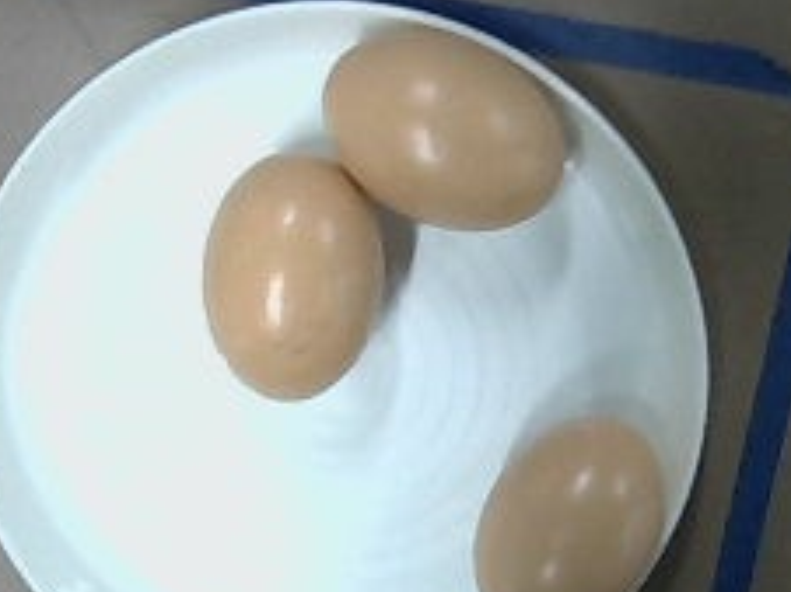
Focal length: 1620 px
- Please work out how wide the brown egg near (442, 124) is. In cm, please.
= 5.3
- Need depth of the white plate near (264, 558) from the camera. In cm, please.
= 41.9
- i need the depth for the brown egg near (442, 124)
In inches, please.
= 14.3
